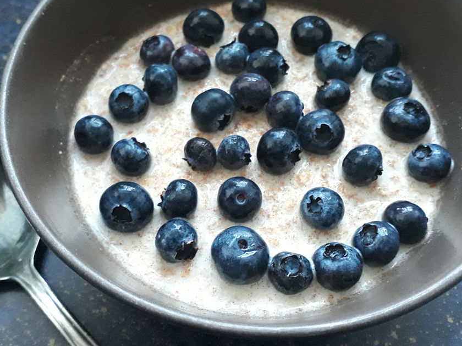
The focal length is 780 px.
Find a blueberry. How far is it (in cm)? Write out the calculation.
Position in the image: (240, 255)
Edge pixels: (220, 232), (260, 278)
Span in pixels = √((260 - 220)² + (278 - 232)²) = 61 px
True span ≈ 1.7 cm
Depth = focal length × true span / span in pixels = 780 × 1.7 / 61 = 21.7 cm
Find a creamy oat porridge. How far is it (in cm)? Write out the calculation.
Position in the image: (274, 189)
Edge pixels: (70, 159), (439, 189)
Span in pixels = √((439 - 70)² + (189 - 159)²) = 370 px
True span ≈ 11.3 cm
Depth = focal length × true span / span in pixels = 780 × 11.3 / 370 = 23.8 cm
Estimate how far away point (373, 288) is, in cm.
22.5
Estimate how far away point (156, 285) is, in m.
0.225
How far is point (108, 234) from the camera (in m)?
0.235
